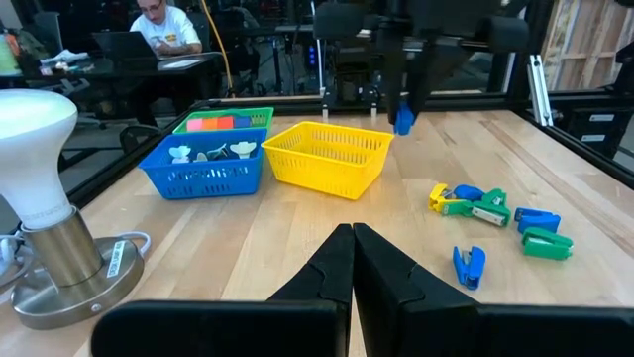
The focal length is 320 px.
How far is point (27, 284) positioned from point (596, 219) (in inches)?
22.04

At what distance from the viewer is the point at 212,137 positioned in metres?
0.486

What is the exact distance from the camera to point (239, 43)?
2795 millimetres

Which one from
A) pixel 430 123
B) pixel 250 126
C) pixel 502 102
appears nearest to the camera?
pixel 250 126

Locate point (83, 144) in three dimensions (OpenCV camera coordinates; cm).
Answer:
(-249.7, -39.8, 335.7)

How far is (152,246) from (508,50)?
0.402 meters

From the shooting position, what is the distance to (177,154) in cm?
46.1

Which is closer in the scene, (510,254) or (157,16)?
(510,254)

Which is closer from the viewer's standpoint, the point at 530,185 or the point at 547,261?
the point at 547,261

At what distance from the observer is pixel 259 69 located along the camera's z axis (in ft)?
9.693

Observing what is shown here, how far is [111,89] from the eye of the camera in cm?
222.4

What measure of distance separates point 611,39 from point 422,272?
12.386 feet

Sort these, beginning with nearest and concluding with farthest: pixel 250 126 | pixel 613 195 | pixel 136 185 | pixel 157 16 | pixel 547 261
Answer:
1. pixel 547 261
2. pixel 613 195
3. pixel 136 185
4. pixel 250 126
5. pixel 157 16

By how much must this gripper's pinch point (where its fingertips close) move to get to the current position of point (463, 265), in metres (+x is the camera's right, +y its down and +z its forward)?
(0.117, 0.055, 0.174)

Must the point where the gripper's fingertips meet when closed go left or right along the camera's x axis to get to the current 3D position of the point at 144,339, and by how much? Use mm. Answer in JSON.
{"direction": "left", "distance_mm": 30}

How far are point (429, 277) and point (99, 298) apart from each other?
29.4 cm

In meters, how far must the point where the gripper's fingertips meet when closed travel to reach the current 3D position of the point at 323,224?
0.255

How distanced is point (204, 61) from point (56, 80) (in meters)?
1.254

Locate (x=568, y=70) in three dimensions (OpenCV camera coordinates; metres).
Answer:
(2.220, -0.992, 2.835)

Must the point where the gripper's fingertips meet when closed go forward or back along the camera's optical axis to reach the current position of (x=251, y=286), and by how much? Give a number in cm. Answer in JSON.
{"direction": "forward", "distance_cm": 17.7}

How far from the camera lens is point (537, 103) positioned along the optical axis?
608mm

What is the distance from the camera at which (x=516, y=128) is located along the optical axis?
58.8 cm

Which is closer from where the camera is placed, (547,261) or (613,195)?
(547,261)

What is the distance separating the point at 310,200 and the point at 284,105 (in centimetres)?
42.1

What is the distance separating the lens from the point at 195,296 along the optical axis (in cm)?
27.9

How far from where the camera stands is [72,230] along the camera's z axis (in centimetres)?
26.1

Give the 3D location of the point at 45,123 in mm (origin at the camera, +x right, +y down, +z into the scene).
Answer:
(-183, -39, 212)
